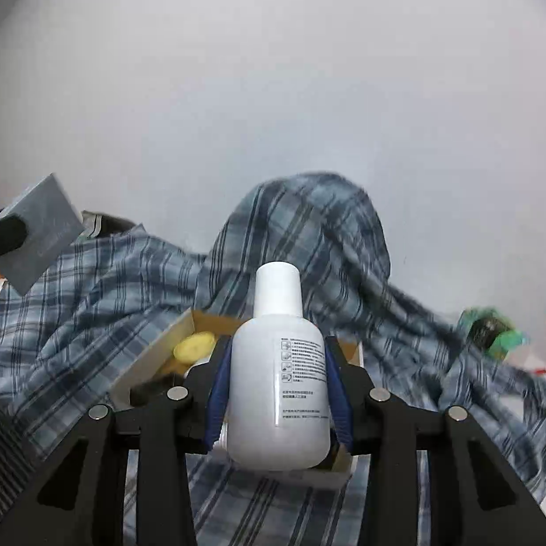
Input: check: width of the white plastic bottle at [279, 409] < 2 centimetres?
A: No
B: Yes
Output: A: No
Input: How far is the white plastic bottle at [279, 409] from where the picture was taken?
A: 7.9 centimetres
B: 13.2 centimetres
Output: A: 7.9 centimetres
